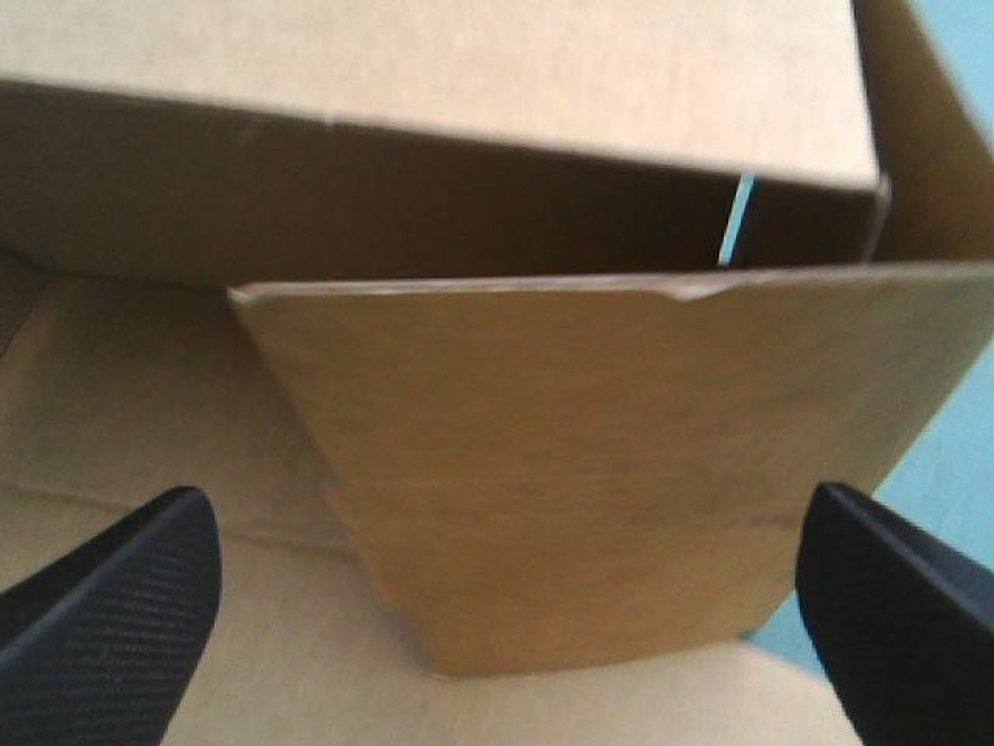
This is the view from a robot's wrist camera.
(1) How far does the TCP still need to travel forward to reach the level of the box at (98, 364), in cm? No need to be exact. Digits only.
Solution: 18
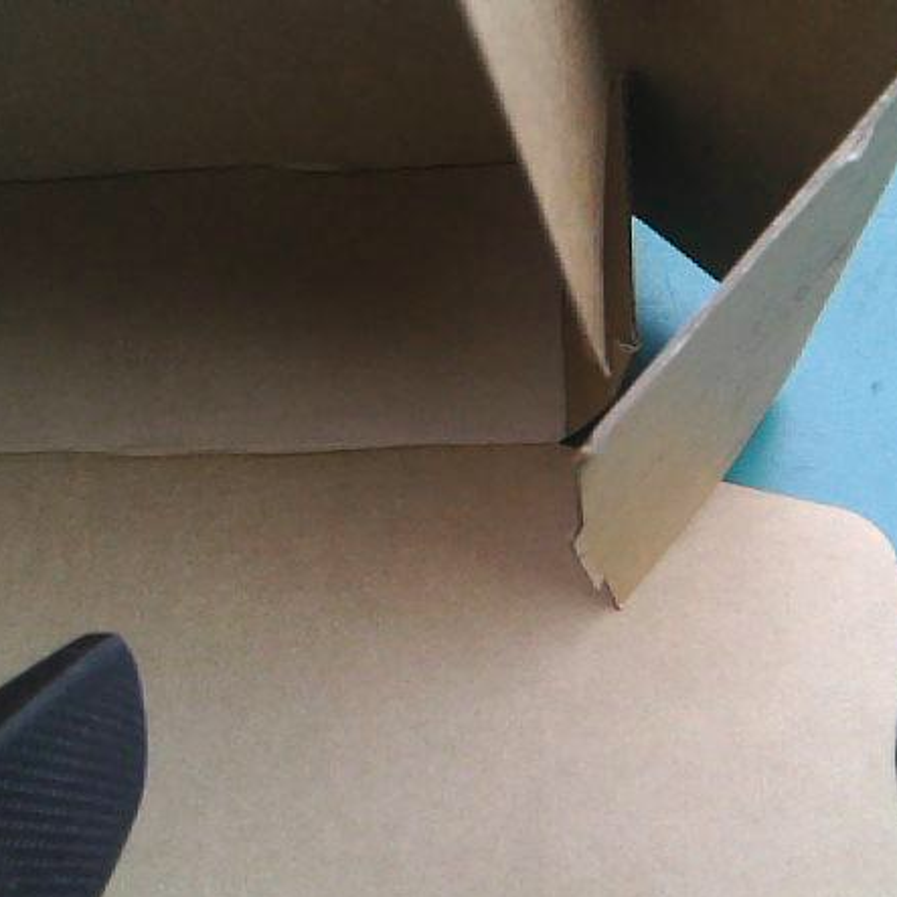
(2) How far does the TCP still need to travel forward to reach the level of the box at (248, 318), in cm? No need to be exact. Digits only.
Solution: 23
